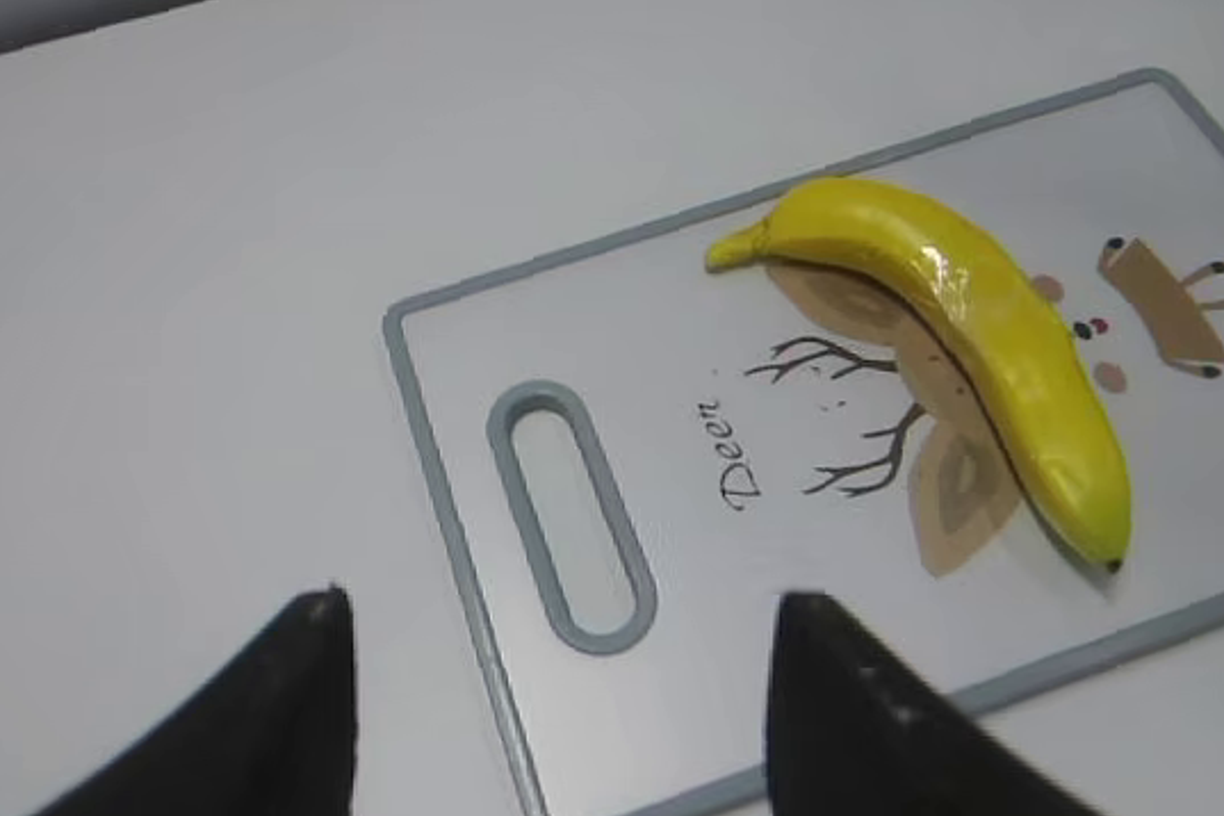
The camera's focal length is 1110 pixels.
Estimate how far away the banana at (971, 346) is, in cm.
40.5
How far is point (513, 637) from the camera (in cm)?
40.4
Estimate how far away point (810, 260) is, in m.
0.46
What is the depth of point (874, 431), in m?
0.42
